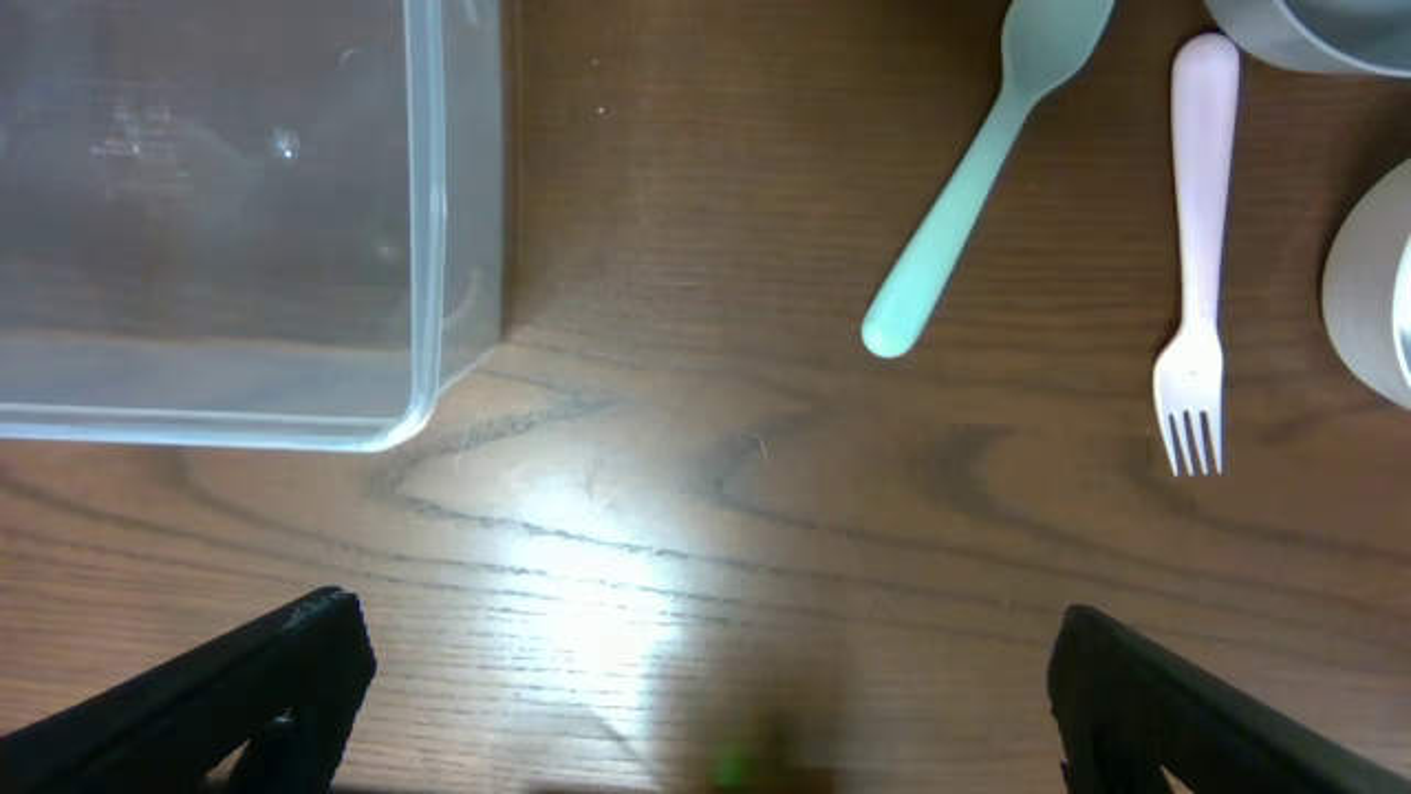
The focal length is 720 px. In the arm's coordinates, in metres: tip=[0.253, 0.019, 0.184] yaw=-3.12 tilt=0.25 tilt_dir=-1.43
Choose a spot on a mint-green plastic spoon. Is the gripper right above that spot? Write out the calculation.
Mint-green plastic spoon: pixel (1054, 40)
Going straight down, the gripper lands at: (716, 395)
Error right in the picture ≈ 0.117 m
Error up in the picture ≈ 0.131 m
Picture right, in the arm's axes = (cos(yaw), sin(yaw)) = (cos(-3.12), sin(-3.12)) = (-1.000, -0.022)
Picture up, in the arm's axes = (-sin(yaw), cos(yaw)) = (0.022, -1.000)
Move = error right × picture right + error up × picture up = 0.117 × (-1.000, -0.022) + 0.131 × (0.022, -1.000) = (-0.114, -0.134) m
Goal = tip + move = (0.253, 0.019) + (-0.114, -0.134) = (0.139, -0.115) m
Length of the move = √((-0.114)² + (-0.134)²) = 0.176 m
Lined up (within 0.02 m)? 0.176 ≥ 0.02, so no
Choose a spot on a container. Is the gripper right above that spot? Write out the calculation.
Container: pixel (252, 142)
Going straight down, the gripper lands at: (716, 395)
Error right in the picture ≈ -0.182 m
Error up in the picture ≈ 0.098 m
Picture right, in the arm's axes = (cos(yaw), sin(yaw)) = (cos(-3.12), sin(-3.12)) = (-1.000, -0.022)
Picture up, in the arm's axes = (-sin(yaw), cos(yaw)) = (0.022, -1.000)
Move = error right × picture right + error up × picture up = -0.182 × (-1.000, -0.022) + 0.098 × (0.022, -1.000) = (0.184, -0.094) m
Goal = tip + move = (0.253, 0.019) + (0.184, -0.094) = (0.437, -0.075) m
Length of the move = √(0.184² + (-0.094)²) = 0.207 m
Lined up (within 0.02 m)? 0.207 ≥ 0.02, so no
